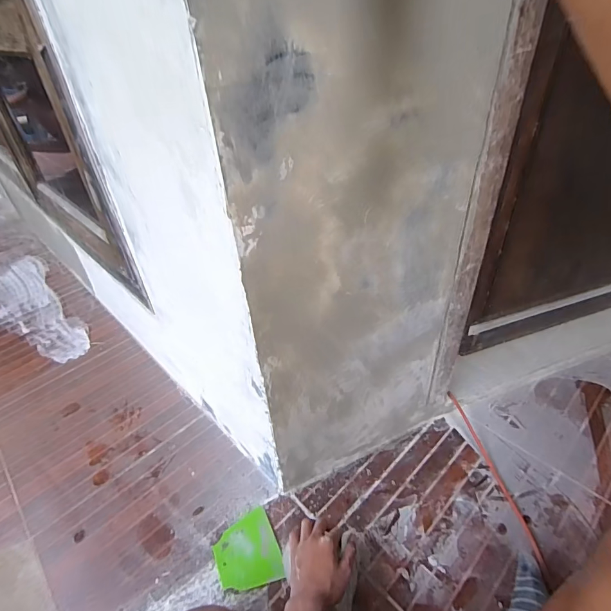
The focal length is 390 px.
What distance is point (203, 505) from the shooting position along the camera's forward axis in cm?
77.7

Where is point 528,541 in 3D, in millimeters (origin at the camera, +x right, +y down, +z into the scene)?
(393, 416, 682)

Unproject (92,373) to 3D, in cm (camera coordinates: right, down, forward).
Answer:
(-61.5, 19.8, 111.8)

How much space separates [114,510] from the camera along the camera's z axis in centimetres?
78.4

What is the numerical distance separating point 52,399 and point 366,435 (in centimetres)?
84.9

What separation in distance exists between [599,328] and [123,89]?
1.285 m

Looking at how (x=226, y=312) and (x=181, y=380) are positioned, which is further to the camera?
(x=181, y=380)

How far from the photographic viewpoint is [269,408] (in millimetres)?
611

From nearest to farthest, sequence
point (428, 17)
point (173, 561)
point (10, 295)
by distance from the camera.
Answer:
point (428, 17)
point (173, 561)
point (10, 295)

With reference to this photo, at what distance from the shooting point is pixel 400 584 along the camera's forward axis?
648 millimetres

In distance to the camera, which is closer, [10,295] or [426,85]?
[426,85]

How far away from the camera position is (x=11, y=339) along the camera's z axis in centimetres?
128.4

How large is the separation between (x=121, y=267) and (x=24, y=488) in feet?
1.733

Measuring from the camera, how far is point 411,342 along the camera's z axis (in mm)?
694

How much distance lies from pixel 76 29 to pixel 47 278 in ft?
4.573

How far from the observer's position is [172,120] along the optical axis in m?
0.403

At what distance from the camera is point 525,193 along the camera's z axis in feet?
2.420

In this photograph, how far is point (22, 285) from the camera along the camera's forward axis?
1571 millimetres

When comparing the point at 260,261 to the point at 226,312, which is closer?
the point at 260,261

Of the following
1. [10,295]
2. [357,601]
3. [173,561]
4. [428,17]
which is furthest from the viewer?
[10,295]

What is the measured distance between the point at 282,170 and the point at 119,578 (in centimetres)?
75.0

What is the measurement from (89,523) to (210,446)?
26.8cm

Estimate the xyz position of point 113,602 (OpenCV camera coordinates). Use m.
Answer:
(-0.325, 0.503, 0.655)
